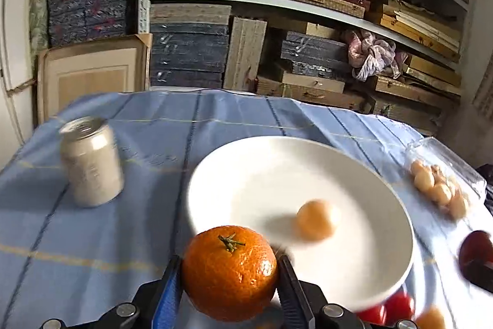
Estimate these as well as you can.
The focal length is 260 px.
Locate the worktop and estimate the distance from the camera (mm).
(21, 246), 215 mm
Where in the image can you see a white plate?
(376, 276)
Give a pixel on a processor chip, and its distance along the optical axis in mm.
not in view
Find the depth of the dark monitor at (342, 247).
can't see any dark monitor
